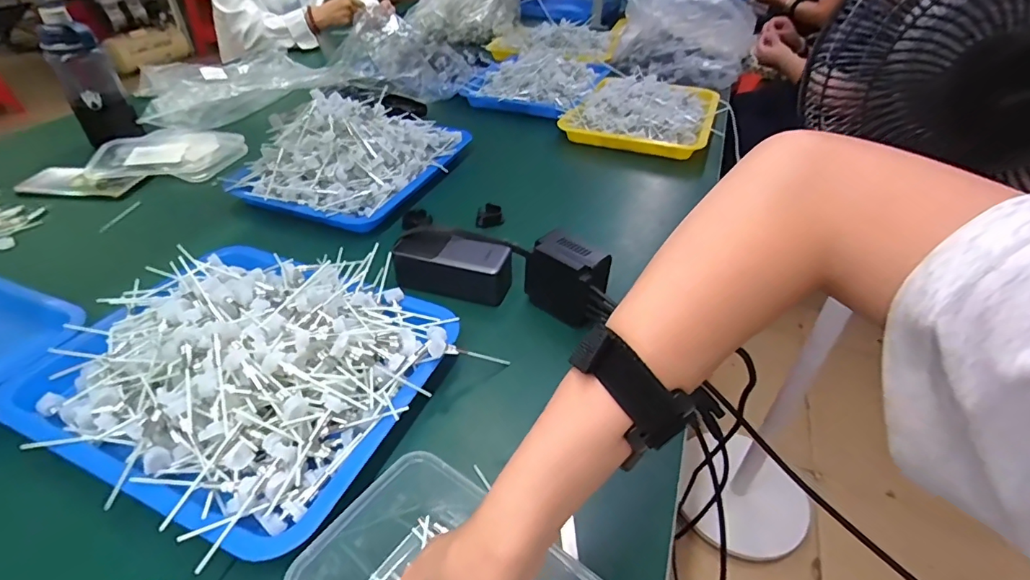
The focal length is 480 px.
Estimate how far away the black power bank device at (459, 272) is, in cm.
55.8
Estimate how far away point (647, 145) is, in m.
0.907
